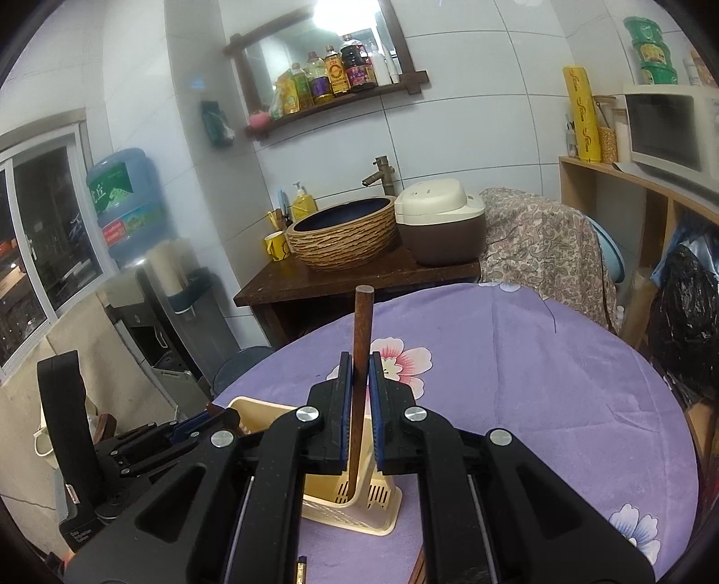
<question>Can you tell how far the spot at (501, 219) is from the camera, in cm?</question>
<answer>69.0 centimetres</answer>
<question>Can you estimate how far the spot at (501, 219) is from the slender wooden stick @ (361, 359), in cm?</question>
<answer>73.5 centimetres</answer>
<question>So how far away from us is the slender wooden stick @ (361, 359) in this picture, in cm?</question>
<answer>11.6 centimetres</answer>
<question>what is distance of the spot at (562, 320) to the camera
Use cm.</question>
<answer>37.1 centimetres</answer>
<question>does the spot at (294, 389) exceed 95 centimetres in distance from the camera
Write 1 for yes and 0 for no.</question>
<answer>0</answer>
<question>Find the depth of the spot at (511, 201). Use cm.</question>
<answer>69.8 centimetres</answer>
